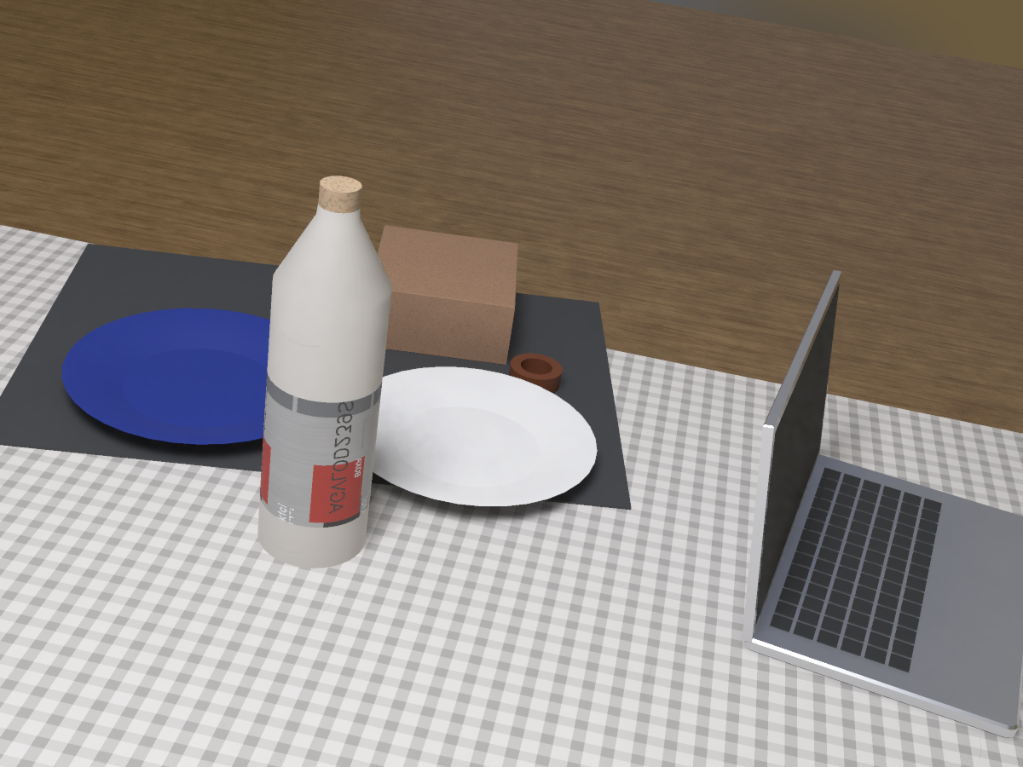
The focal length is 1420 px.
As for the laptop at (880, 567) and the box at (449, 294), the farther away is the box.
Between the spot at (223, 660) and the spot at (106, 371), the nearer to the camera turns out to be the spot at (223, 660).
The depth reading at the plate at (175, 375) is one hundred thirty-four centimetres.
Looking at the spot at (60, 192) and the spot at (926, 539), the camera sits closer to the spot at (926, 539).
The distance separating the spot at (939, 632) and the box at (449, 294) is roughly fifty-seven centimetres.
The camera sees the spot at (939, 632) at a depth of one hundred fifteen centimetres.
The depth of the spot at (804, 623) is one hundred fourteen centimetres.
